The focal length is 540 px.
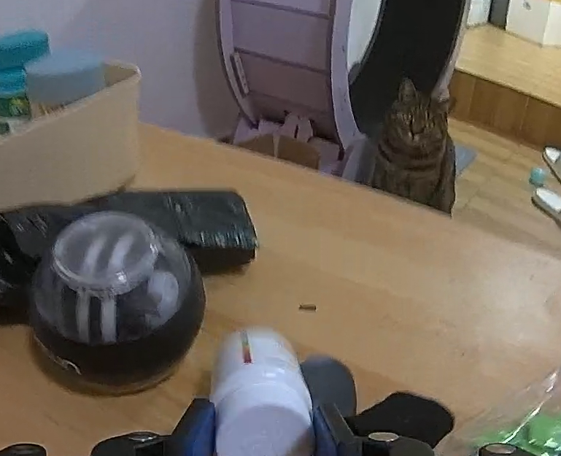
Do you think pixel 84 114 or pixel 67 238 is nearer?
pixel 67 238

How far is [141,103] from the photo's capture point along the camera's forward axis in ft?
3.804

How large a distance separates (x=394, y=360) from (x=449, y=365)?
2.6 centimetres

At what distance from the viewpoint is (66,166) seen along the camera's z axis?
0.281 metres

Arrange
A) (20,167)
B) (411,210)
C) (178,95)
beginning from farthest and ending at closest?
(178,95)
(411,210)
(20,167)

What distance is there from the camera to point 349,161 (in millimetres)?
1164

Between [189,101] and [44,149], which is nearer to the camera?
[44,149]

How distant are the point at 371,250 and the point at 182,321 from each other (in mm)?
138

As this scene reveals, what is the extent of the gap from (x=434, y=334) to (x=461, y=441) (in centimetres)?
6.8

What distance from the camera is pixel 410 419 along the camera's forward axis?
0.187m

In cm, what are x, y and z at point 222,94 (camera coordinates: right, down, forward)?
(-14.6, -34.5, 136.9)

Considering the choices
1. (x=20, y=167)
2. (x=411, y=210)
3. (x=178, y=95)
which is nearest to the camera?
(x=20, y=167)

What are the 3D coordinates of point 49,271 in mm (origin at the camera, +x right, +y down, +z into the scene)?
(-87, 15, 194)

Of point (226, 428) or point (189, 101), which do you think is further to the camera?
point (189, 101)

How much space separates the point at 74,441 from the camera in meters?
0.185

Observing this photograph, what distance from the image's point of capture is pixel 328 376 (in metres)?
0.209

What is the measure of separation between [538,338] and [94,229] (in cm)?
21.6

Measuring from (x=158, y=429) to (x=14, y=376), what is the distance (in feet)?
0.232

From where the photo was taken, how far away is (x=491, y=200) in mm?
1451

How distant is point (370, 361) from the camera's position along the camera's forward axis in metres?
0.233

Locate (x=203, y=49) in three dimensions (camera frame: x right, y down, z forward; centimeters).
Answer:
(-17.9, -42.8, 124.8)

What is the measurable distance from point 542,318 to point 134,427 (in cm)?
21.0

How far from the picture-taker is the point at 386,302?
0.267 m
